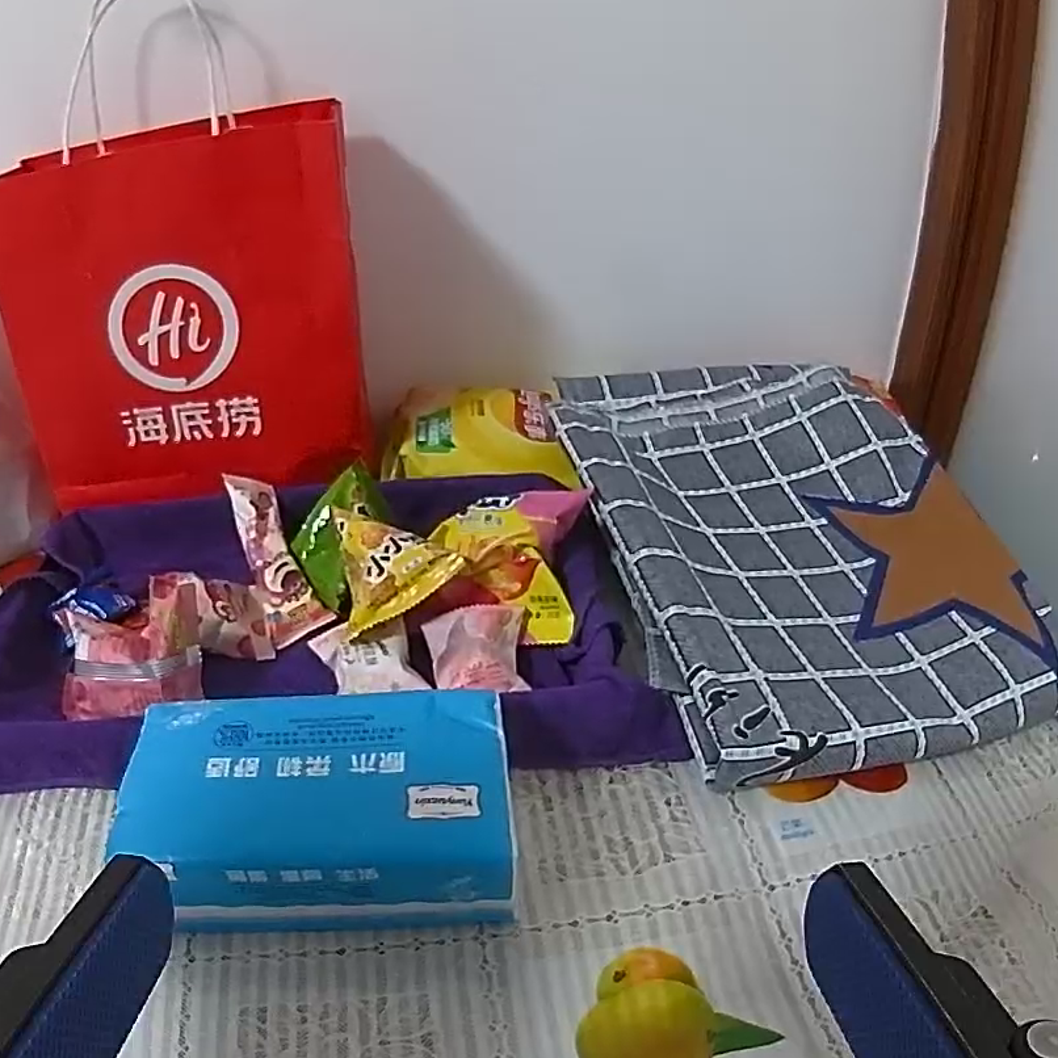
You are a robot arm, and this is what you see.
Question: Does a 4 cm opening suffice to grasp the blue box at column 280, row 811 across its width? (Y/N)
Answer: N.

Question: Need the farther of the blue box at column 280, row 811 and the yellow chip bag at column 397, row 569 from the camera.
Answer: My answer is the yellow chip bag.

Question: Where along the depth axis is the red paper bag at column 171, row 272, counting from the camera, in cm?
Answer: It's about 40.7 cm away.

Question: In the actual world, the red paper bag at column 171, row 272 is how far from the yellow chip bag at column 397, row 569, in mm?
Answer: They're about 225 mm apart.

